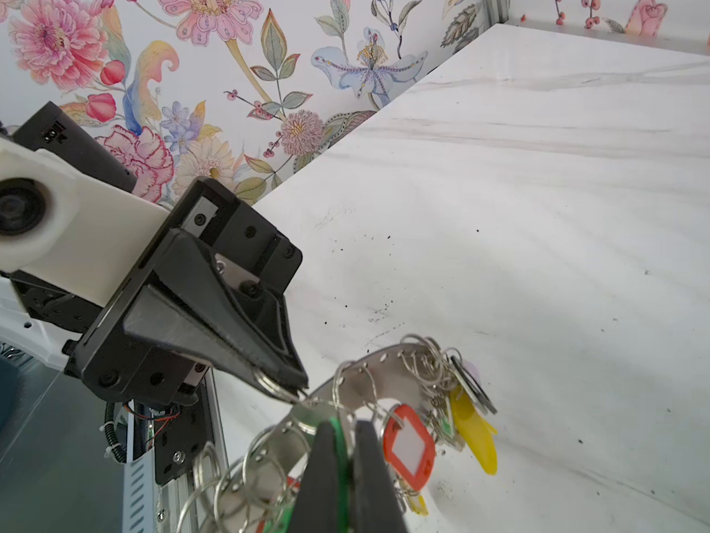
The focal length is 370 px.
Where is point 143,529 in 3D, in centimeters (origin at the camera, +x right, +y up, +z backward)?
(-21.5, -24.8, -38.7)

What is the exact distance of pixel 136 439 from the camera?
46.0cm

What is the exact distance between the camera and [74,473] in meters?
0.467

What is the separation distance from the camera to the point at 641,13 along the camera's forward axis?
1.675ft

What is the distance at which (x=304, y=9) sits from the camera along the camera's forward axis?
1.914 feet

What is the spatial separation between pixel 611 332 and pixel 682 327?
0.153ft

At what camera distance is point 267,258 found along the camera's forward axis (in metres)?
0.200

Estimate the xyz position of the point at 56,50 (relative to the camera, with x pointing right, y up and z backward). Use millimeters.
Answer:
(-418, 282, -477)

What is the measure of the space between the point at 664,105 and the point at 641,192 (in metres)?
0.133

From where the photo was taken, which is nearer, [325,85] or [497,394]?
[497,394]

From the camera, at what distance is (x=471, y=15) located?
711 millimetres

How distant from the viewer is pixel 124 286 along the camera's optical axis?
171 millimetres

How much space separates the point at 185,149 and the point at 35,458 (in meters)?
0.474

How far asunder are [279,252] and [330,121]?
1.876 ft

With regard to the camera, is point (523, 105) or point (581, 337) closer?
point (581, 337)

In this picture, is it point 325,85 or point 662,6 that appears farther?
point 325,85

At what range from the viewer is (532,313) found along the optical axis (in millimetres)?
354
